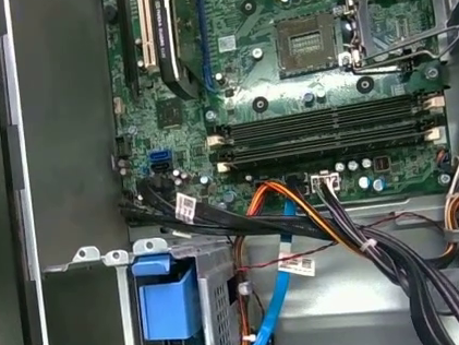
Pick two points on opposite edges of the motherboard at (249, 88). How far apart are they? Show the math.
True size: about 24.7 cm
Opposite edges: (113, 88), (444, 88)
Size in the image = 444 - 113 = 331 px
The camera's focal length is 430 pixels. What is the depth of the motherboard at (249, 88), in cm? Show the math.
Depth = focal length * true size / size in the image = 430 * 24.7 / 331 = 32.1 cm
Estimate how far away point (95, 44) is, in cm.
34.1
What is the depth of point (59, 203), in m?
0.250
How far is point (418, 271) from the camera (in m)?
0.237
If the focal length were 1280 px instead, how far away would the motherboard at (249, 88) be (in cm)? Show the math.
Depth = focal length * true size / size in the image = 1280 * 24.7 / 331 = 95.5 cm
